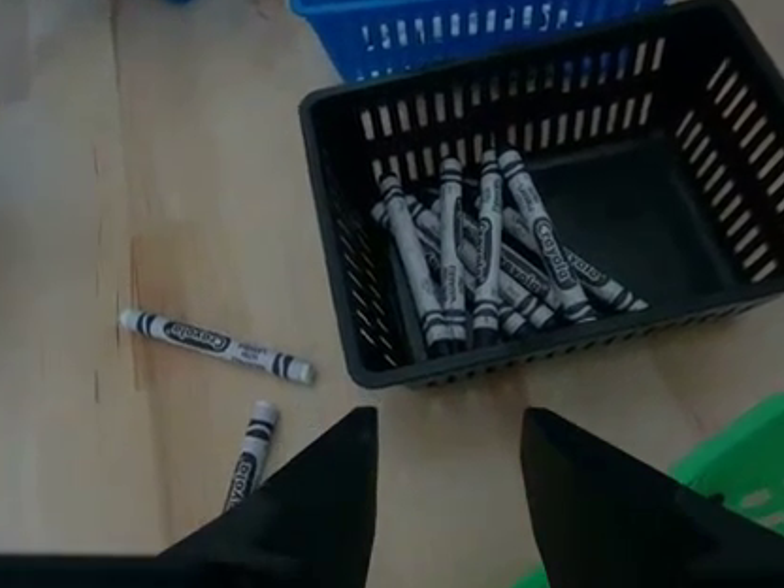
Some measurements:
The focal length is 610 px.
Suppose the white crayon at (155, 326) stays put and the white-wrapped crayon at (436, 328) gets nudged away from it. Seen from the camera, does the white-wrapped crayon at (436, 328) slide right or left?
Right
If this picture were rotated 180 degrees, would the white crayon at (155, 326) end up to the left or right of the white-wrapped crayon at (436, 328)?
Right
